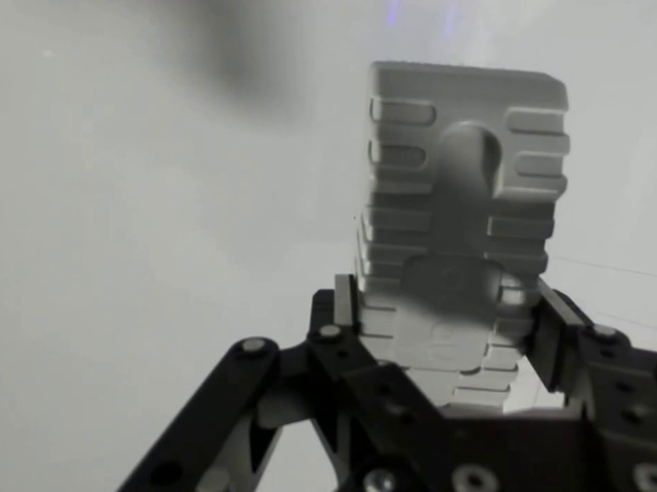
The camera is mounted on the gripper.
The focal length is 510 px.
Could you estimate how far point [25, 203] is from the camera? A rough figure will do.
Approximately 49 centimetres
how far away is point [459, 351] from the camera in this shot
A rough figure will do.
Approximately 16 centimetres
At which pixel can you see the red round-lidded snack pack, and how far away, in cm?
The camera can't see the red round-lidded snack pack from here.
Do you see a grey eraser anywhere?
Yep
